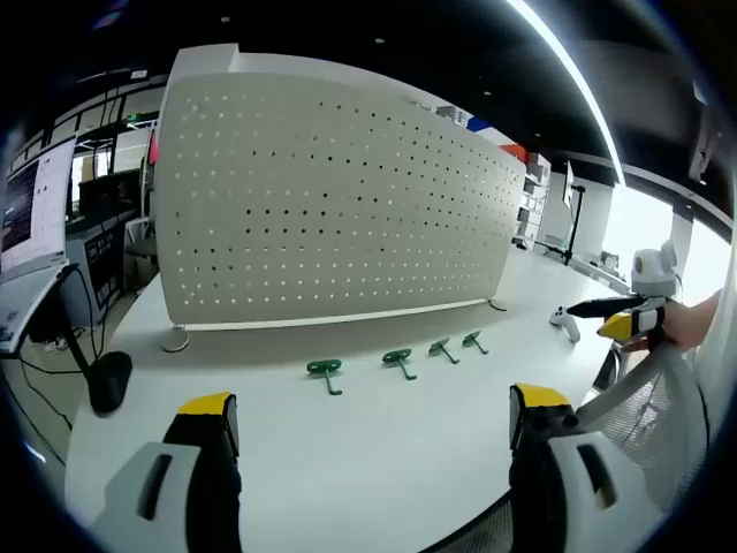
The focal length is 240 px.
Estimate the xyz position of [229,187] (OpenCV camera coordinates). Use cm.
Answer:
(-18.1, -12.0, 25.5)

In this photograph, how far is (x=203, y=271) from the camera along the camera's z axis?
11.04 inches

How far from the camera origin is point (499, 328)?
0.464 metres

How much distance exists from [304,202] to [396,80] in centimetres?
323.2

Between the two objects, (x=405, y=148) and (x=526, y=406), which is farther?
(x=405, y=148)

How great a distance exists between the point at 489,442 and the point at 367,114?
45.1 centimetres

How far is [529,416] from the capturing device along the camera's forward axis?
63mm

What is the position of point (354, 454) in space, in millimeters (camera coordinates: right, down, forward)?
(-17, 167, 191)

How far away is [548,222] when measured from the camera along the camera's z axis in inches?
157.16

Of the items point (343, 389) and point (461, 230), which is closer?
point (343, 389)

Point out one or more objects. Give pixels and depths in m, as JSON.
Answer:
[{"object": "white table", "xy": [380, 461], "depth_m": 0.187}, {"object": "white handheld controller", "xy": [567, 323], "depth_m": 0.462}, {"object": "tall white pegboard", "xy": [334, 197], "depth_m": 0.324}, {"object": "hook", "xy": [326, 371], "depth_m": 0.288}]

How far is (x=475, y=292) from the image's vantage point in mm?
552

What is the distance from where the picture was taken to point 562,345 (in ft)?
1.372

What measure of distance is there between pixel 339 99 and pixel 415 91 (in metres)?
3.209

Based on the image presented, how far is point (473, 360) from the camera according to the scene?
0.357m

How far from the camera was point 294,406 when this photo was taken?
0.768 feet

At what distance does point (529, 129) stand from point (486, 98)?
1.150 metres

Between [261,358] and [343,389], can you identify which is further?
[261,358]
